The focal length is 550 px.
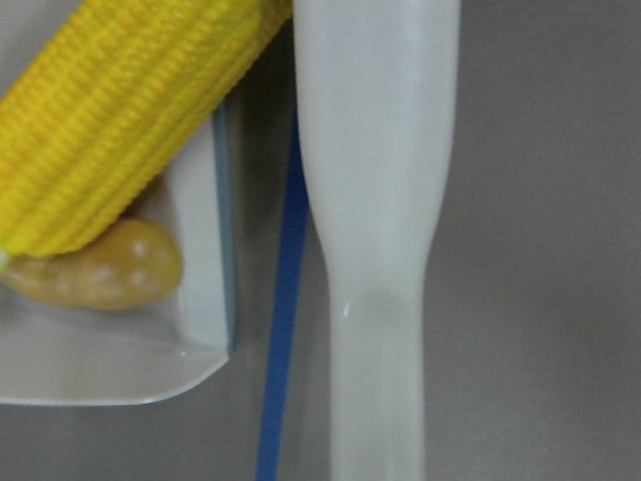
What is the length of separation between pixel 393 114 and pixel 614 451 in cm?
21.2

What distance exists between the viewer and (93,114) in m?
0.173

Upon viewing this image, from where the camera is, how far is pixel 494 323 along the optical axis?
231mm

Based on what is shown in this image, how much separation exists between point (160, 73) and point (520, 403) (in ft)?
0.652

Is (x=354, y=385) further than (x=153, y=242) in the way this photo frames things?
No

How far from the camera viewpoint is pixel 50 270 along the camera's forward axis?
0.708 ft

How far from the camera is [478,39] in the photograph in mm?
193

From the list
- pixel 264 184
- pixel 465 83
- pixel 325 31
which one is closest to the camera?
pixel 325 31

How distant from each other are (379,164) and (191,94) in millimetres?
86

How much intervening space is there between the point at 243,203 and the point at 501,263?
4.22 inches

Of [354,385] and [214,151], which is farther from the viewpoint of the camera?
[214,151]

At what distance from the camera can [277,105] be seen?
0.209 metres

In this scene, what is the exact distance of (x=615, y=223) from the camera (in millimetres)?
210

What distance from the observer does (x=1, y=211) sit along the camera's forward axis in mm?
188

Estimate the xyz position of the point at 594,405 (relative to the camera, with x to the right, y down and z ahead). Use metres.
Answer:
(0.120, 0.072, 0.239)

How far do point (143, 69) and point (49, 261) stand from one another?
0.092 m

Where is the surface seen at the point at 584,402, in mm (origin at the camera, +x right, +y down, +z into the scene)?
(116, 71, 239)

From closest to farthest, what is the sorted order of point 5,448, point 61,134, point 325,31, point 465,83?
point 325,31
point 61,134
point 465,83
point 5,448

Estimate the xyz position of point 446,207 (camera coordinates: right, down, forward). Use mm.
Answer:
(50, -13, 216)

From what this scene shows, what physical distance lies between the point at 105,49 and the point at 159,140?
33mm

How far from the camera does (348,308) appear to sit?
125 mm

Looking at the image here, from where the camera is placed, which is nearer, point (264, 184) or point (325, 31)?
point (325, 31)

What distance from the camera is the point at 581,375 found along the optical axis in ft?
0.770
